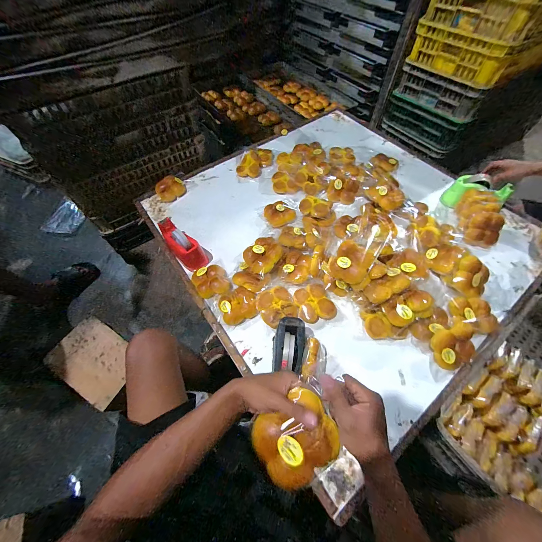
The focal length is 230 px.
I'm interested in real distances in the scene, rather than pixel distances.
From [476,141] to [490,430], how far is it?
3.781 ft

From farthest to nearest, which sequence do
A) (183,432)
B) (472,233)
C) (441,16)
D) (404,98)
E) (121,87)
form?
(404,98) > (441,16) > (472,233) > (121,87) > (183,432)

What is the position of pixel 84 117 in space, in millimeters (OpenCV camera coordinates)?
(-553, -455, 697)

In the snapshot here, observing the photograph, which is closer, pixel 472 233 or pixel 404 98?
pixel 472 233

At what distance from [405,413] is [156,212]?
1048mm

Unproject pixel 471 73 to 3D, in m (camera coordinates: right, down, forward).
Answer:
(0.777, -0.768, 0.912)

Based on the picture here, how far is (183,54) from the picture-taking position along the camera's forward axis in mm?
831

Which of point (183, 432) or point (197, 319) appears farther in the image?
point (197, 319)

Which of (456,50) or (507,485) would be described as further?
(456,50)

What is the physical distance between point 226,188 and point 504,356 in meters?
1.09

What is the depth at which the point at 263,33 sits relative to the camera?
1.35 metres

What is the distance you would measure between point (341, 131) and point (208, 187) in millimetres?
735

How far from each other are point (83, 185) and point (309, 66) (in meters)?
1.40

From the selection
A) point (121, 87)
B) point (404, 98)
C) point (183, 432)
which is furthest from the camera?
point (404, 98)

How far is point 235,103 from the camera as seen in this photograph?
1.40m

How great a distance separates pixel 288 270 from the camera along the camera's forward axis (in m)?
0.74

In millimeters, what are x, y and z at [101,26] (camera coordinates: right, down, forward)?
(-455, -656, 629)

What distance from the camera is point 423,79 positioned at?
41.30 inches

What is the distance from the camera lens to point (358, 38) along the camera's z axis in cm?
119.2

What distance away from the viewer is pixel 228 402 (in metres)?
0.36

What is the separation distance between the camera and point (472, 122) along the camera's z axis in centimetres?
100.9

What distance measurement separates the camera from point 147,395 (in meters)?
0.42

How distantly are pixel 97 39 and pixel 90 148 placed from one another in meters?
0.29
